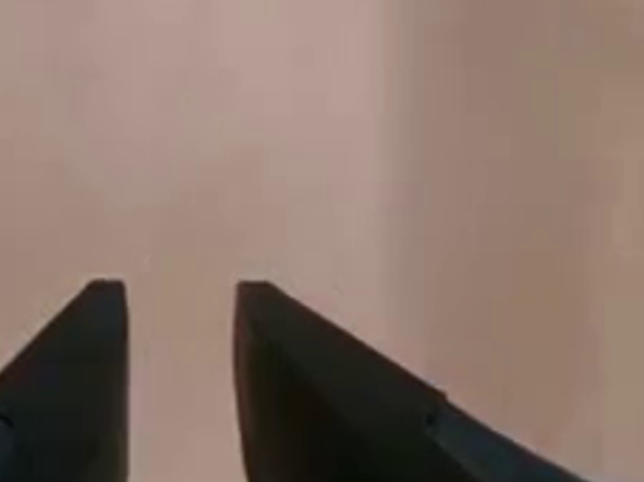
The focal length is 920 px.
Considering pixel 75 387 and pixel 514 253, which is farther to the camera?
pixel 514 253

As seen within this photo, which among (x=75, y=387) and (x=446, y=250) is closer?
(x=75, y=387)

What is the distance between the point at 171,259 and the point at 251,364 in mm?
121

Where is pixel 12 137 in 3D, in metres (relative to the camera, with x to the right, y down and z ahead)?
(-0.071, -0.024, 0.203)

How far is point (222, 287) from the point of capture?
8.41 inches

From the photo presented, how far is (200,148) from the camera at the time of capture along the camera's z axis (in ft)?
0.693

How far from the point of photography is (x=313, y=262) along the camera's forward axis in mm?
217

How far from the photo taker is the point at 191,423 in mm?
214

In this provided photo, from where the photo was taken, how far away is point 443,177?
22.2cm

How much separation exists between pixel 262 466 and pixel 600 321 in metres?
0.152

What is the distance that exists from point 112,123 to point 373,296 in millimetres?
72

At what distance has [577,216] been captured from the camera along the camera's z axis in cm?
22.8

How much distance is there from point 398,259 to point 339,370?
139mm

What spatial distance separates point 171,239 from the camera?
0.211m

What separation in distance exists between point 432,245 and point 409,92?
0.035 meters

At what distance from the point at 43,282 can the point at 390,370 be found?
0.465 ft

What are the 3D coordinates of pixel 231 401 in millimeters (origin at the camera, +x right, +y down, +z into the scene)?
(-22, 37, 215)

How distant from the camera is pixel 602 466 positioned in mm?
232

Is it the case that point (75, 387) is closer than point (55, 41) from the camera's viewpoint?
Yes

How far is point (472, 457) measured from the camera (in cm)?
7.0

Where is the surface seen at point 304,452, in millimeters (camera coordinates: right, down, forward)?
(-2, 18, 81)
